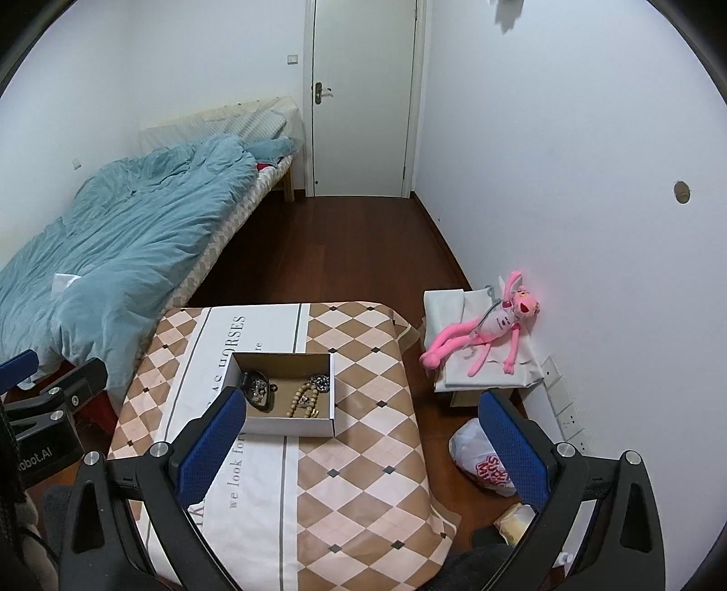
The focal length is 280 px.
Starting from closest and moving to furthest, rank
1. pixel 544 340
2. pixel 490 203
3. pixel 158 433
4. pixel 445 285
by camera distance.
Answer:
pixel 158 433, pixel 544 340, pixel 490 203, pixel 445 285

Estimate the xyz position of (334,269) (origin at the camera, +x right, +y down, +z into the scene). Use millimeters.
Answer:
(-143, -212, 1495)

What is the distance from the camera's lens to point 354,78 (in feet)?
5.236

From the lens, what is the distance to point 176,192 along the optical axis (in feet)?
3.065

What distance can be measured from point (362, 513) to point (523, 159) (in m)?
1.058

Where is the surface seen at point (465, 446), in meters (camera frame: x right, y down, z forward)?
(0.305, 0.402, 0.714)

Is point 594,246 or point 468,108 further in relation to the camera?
point 468,108

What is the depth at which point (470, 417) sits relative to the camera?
871 mm

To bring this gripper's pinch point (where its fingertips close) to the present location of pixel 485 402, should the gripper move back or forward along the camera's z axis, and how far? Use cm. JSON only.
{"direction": "back", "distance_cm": 2.7}

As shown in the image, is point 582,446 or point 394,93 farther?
point 394,93

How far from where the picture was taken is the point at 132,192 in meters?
1.204

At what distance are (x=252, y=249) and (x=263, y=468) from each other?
1.504 m

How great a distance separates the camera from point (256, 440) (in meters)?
0.386

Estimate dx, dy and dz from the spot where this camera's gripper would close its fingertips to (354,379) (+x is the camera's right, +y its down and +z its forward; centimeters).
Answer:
(-1.4, 8.8, 35.6)

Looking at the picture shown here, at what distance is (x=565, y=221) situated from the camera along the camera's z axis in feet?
1.966

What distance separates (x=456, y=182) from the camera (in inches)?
53.32

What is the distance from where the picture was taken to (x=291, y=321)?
0.586 metres

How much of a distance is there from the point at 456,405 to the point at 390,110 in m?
2.105

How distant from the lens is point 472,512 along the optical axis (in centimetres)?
62.5

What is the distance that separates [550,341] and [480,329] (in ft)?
0.804

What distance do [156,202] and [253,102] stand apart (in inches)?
51.52

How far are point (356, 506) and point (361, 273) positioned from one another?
1251 millimetres

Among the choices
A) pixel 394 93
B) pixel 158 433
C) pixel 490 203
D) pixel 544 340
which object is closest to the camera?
pixel 158 433

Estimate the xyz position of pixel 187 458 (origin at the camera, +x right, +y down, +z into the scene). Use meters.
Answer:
(-0.052, 0.044, 0.063)

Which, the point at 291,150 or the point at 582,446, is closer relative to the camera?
the point at 582,446

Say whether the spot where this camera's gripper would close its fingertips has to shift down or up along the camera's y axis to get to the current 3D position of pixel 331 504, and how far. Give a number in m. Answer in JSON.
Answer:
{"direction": "down", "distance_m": 0.237}

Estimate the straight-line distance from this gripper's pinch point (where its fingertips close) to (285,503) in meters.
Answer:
0.322
